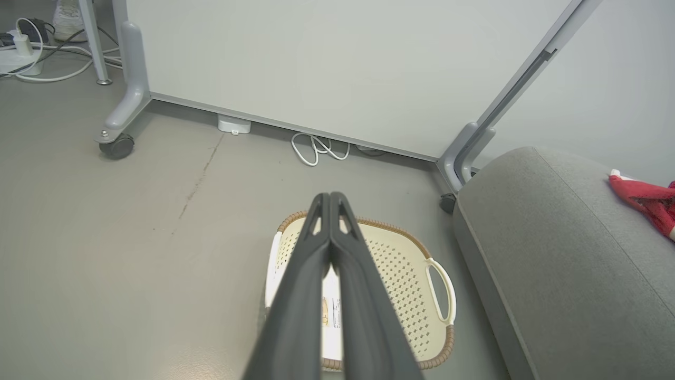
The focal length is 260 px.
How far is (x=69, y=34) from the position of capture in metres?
0.804

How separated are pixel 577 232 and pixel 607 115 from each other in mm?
703

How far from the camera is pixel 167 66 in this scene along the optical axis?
623 millimetres

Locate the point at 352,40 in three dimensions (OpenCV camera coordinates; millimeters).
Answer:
(36, -342, 616)

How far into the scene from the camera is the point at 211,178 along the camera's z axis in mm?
635

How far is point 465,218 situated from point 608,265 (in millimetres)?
303

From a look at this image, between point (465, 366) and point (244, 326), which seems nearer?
point (244, 326)

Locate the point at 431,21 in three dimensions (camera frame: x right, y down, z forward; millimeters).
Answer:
(220, -379, 597)

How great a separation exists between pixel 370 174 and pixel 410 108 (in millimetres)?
240

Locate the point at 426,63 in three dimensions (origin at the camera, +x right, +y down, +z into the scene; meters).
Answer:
(0.234, -0.312, 0.669)

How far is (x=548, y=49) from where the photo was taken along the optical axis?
2.176 ft

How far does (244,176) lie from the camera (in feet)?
2.216

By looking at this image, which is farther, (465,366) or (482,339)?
(482,339)

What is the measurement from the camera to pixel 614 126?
0.848 meters

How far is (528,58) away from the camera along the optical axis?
2.232 feet

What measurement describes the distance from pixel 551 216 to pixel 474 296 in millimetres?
292

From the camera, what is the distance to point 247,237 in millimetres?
560

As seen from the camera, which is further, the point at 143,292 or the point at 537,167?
the point at 537,167

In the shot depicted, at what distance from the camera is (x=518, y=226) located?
514mm

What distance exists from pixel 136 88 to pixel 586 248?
39.45 inches

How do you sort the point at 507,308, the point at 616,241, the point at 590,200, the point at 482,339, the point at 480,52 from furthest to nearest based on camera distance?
the point at 480,52 → the point at 482,339 → the point at 507,308 → the point at 590,200 → the point at 616,241

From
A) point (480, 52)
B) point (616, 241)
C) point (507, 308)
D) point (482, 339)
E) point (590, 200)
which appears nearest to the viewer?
point (616, 241)

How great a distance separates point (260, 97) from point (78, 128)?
0.452m
